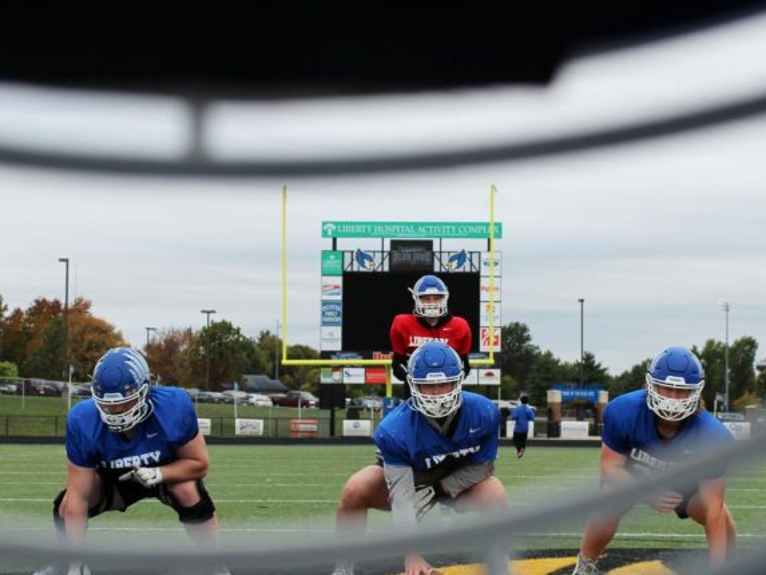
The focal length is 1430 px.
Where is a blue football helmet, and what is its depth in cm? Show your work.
Position in the image: (122, 389)
Opposite edges: (120, 348), (123, 431)
Size in pixels = √((123 − 120)² + (431 − 348)²) = 83 px
Actual size ≈ 28.1 cm
Distance from the camera = focal length × actual size ÷ size in pixels = 1430 × 28.1 ÷ 83 = 484.1 cm
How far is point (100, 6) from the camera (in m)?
2.71
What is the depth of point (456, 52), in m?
2.82
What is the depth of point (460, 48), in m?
2.81
